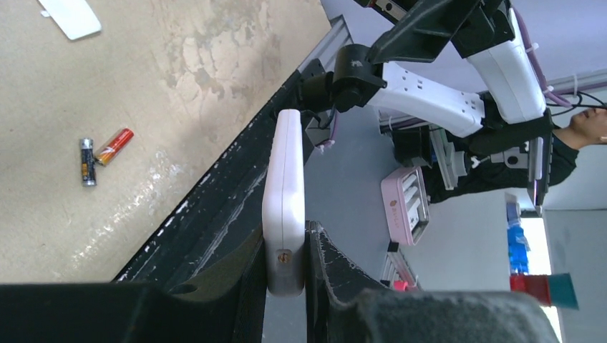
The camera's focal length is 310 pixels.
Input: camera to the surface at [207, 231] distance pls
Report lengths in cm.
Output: 36.5 cm
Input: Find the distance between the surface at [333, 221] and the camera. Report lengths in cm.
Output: 59.7 cm
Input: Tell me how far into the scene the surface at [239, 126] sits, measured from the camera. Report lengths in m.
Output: 0.431 m
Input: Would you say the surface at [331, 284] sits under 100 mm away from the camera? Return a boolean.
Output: true
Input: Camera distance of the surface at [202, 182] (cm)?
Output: 36.9 cm
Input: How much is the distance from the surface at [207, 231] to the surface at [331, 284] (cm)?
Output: 31.9 cm
